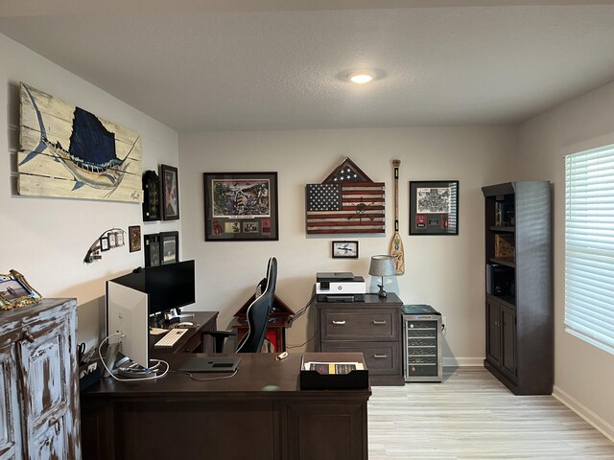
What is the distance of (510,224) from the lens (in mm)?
3818

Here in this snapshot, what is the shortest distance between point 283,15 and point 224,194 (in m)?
2.70

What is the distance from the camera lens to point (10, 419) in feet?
4.54

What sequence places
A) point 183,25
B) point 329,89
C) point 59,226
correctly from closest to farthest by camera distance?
point 183,25 → point 59,226 → point 329,89

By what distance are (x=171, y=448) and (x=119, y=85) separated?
2311 mm

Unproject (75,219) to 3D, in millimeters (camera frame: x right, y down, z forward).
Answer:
(-1435, -62, 2438)

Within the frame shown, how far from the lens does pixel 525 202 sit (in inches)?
137

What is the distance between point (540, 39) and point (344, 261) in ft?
8.97

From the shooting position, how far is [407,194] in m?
4.25

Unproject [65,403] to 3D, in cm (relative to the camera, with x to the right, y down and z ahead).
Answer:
(-104, 75, 169)

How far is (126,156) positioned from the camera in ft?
10.0

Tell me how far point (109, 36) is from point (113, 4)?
67cm

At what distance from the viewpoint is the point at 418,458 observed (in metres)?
2.69

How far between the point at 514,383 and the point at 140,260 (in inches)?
139

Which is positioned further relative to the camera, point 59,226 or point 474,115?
point 474,115

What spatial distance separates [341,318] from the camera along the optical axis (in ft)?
12.6

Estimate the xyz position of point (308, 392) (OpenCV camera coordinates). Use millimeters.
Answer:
(7, 812, 1965)

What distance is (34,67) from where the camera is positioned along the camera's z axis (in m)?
2.11

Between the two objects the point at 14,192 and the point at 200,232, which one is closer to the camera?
the point at 14,192

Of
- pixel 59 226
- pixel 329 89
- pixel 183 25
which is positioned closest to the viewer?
pixel 183 25

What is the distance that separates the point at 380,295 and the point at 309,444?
223 centimetres

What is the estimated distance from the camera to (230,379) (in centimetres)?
213

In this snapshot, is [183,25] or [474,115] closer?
[183,25]
